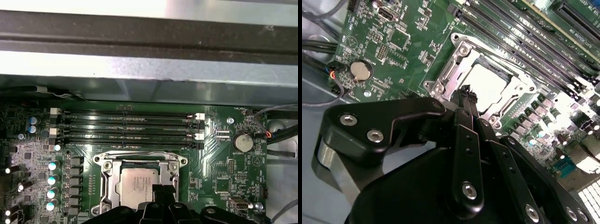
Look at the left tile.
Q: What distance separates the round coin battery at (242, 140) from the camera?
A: 20.1 cm.
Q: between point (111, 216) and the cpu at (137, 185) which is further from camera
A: The cpu at (137, 185).
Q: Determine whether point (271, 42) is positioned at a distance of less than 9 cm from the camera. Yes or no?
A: Yes.
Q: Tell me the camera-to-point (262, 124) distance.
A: 20.9 cm.
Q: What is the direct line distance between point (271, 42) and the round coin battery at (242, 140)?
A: 16.7 cm.
